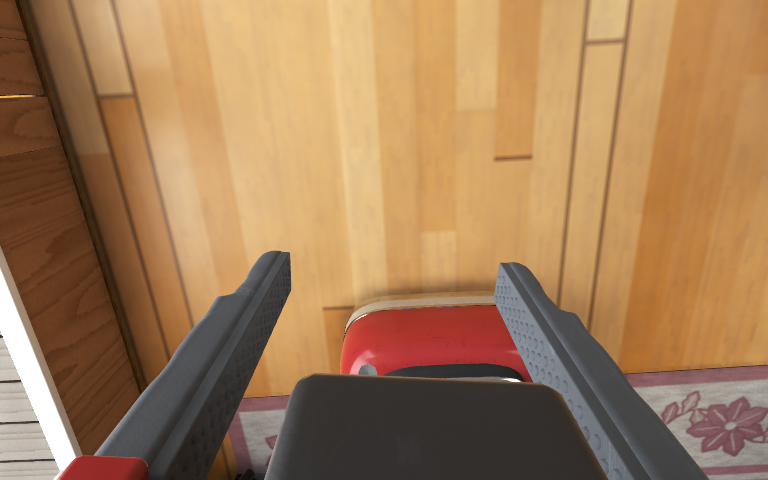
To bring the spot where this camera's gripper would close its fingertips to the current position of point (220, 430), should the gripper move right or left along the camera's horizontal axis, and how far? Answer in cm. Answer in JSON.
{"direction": "left", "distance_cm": 4.1}

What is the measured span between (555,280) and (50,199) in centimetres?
111.7

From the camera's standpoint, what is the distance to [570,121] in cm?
89.0

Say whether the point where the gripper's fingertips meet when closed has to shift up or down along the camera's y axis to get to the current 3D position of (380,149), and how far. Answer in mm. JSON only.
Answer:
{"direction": "up", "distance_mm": 209}

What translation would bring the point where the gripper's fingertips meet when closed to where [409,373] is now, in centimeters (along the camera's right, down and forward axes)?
(4.5, 24.3, 64.9)

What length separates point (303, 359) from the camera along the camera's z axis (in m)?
1.102

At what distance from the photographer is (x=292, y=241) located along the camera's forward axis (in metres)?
0.988

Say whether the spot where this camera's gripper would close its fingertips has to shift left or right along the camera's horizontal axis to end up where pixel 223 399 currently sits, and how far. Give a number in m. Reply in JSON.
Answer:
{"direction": "left", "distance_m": 0.040}

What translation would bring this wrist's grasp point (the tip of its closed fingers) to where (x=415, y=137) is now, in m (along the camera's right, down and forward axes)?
(0.063, -0.233, 0.735)

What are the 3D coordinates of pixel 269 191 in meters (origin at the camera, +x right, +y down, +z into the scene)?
(-0.256, -0.108, 0.947)

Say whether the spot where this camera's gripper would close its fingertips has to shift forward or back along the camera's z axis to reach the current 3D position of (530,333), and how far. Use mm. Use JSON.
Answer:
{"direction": "back", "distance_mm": 41}

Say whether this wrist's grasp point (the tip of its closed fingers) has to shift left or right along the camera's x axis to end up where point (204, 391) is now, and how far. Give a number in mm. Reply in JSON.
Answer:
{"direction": "left", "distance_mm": 42}

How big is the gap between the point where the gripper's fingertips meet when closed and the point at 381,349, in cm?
69.9

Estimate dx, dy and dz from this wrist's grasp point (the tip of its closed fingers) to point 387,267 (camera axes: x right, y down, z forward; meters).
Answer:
(0.004, 0.051, 0.841)

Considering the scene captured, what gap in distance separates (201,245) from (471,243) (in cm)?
63.2

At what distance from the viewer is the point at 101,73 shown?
2.834 feet

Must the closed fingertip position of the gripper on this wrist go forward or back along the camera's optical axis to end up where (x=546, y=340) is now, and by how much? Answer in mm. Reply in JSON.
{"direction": "back", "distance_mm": 52}

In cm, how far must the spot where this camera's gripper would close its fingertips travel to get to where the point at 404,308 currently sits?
78.5

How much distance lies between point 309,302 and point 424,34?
0.652 metres

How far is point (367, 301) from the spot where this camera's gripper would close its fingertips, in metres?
0.844
